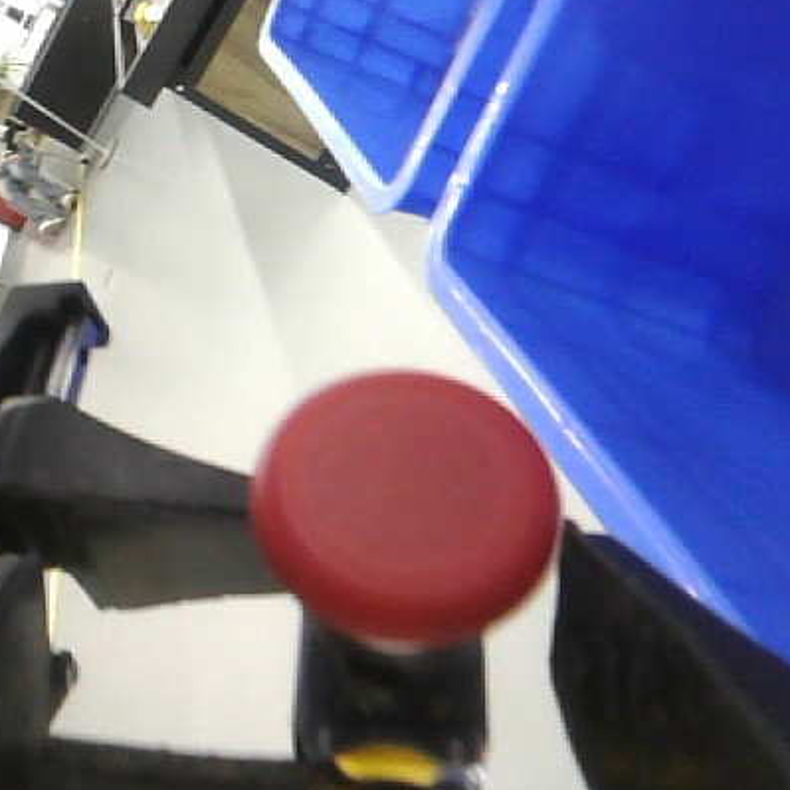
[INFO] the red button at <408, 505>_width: 3.6 centimeters.
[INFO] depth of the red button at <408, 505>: 11.9 centimeters.
